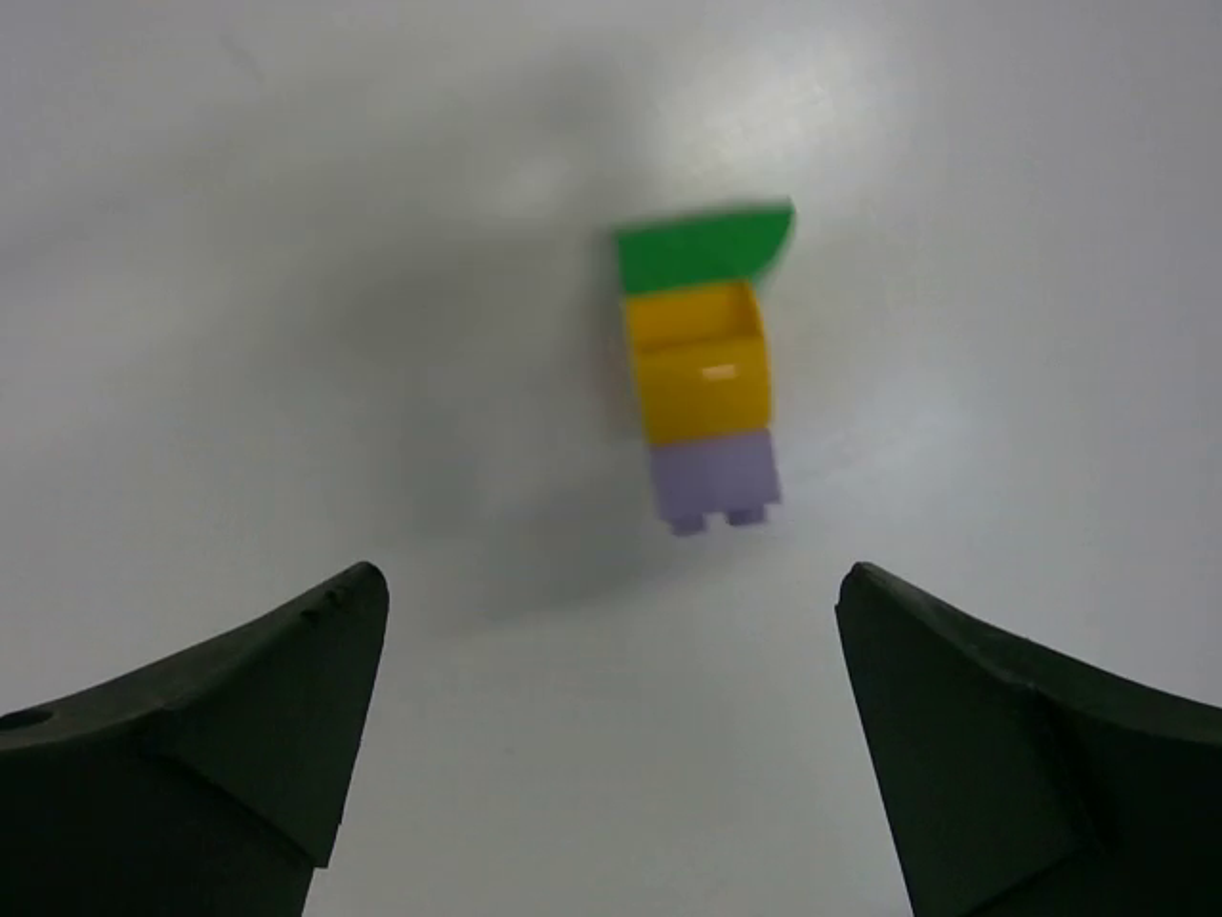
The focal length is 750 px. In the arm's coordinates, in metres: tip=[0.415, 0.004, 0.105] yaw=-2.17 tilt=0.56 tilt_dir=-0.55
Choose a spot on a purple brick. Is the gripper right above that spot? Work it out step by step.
Purple brick: at (718, 472)
Spot straight below the gripper: (621, 444)
Offset right in the picture ≈ 0.026 m
Offset up in the picture ≈ 0.008 m (as if seen from straight overhead; perspective puts the point's pixel below the landing spot)
Picture right, in the arm's axes = (cos(yaw), sin(yaw)) = (cos(-2.17), sin(-2.17)) = (-0.564, -0.826)
Picture up, in the arm's axes = (-sin(yaw), cos(yaw)) = (0.826, -0.564)
Move = offset right × picture right + offset up × picture up = 0.026 × (-0.564, -0.826) + 0.008 × (0.826, -0.564) = (-0.008, -0.026) m
New position = tip + move = (0.415, 0.004) + (-0.008, -0.026) = (0.407, -0.022) m
Distance to move = √((-0.008)² + (-0.026)²) = 0.027 m
Lined up (within 0.02 m)? 0.027 ≥ 0.02, so no
